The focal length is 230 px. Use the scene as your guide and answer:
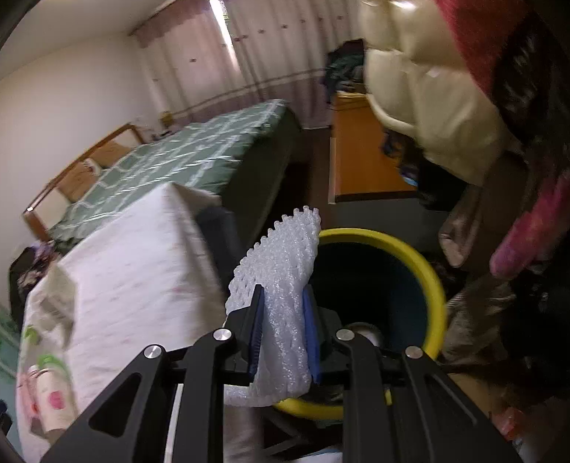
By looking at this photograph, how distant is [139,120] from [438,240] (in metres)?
3.532

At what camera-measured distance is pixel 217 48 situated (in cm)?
206.6

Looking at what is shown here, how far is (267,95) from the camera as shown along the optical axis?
8.034ft

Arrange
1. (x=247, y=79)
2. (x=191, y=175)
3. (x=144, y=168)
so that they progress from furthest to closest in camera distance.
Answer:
(x=247, y=79), (x=144, y=168), (x=191, y=175)

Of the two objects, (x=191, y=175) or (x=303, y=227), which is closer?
(x=303, y=227)

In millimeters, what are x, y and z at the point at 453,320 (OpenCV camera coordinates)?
(333, 173, 329)

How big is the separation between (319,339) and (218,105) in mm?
3203

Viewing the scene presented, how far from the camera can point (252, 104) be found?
2.554m

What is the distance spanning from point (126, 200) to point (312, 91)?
2.298 meters

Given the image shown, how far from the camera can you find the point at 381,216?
1.854ft

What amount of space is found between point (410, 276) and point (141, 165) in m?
2.126

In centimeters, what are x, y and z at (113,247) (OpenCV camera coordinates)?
(-32.6, 2.9, 33.9)

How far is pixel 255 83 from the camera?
2.375 meters

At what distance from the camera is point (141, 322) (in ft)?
0.656

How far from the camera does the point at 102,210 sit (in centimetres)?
116.1

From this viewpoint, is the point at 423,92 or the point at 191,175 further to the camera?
the point at 191,175

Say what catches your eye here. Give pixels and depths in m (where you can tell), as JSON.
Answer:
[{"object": "yellow-rimmed bin", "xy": [424, 268], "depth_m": 0.216}, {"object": "white foam net sleeve", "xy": [280, 268]}, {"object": "wooden desk", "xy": [357, 153], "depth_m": 0.710}]

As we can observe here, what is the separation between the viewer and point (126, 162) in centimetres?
188.7
